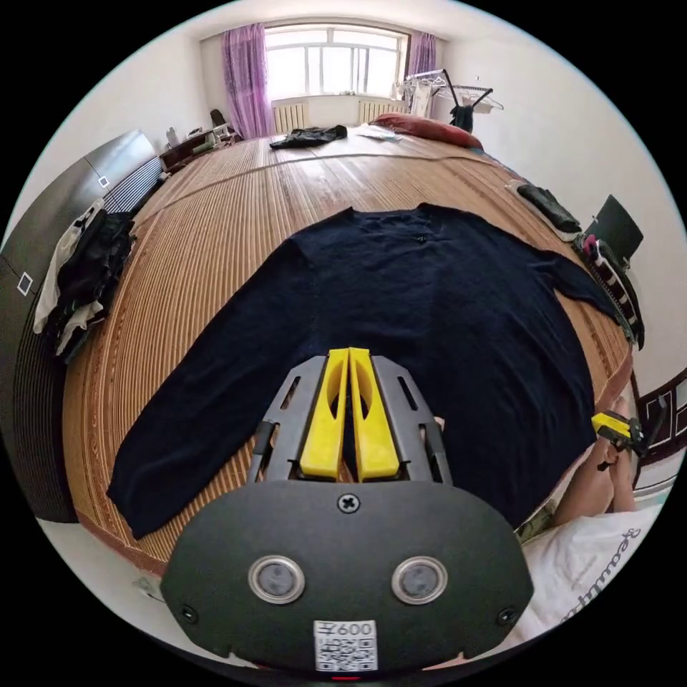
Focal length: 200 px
What distance separates the spot at [233, 451] from the camera?
Answer: 25.2 cm
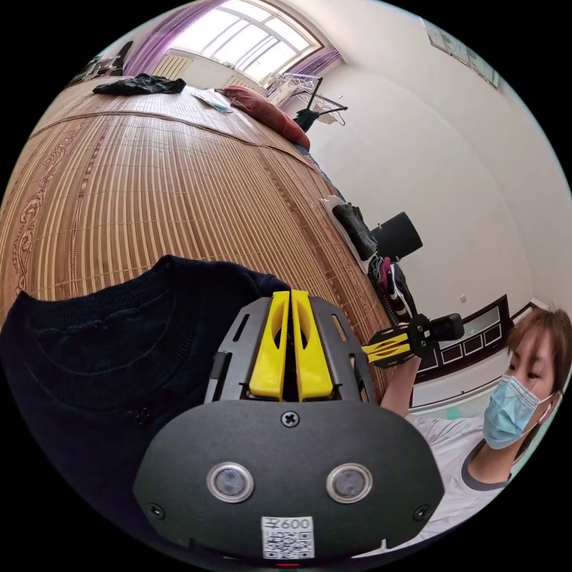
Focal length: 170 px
What distance separates the spot at [329, 248] from the camera?
Answer: 57.4 cm
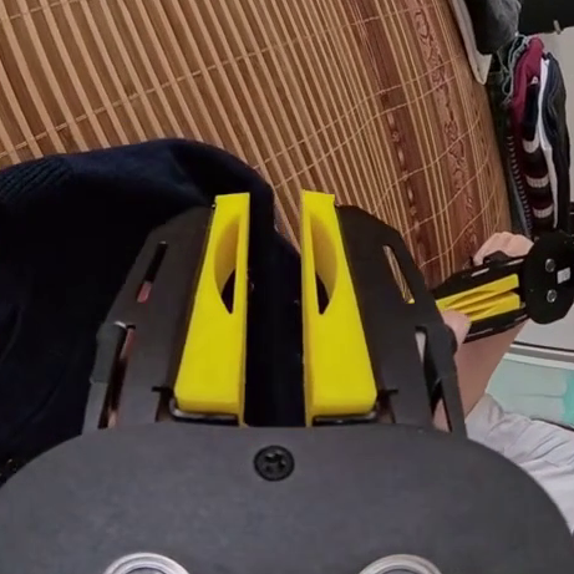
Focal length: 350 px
What distance separates the spot at [10, 110] from the camera?
Answer: 15.2 cm
